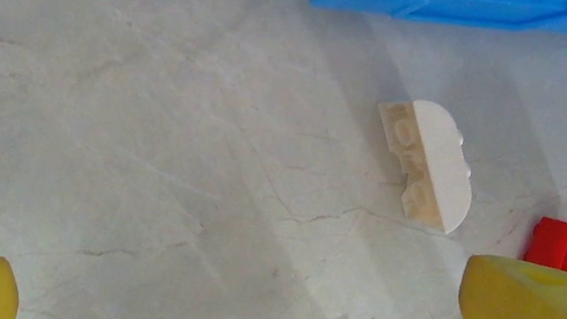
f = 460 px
What's the minimum gripper opening that fits around the cream curved brick?
a. 1.3 inches
b. 0.7 inches
-> a
Camera distance of the cream curved brick?
a. 4.6 inches
b. 2.6 inches
c. 8.3 inches
-> c
